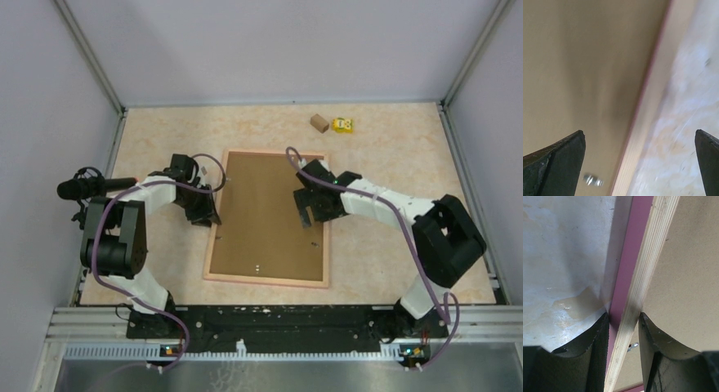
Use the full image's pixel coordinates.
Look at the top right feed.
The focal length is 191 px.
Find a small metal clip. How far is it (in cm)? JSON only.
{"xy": [593, 179], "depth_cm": 21.4}
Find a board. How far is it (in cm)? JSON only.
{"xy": [546, 66], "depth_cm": 15.7}
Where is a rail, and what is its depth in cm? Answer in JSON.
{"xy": [652, 101], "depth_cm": 18.1}
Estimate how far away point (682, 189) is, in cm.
23.7
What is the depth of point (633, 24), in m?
0.15
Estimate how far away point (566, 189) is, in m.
0.11
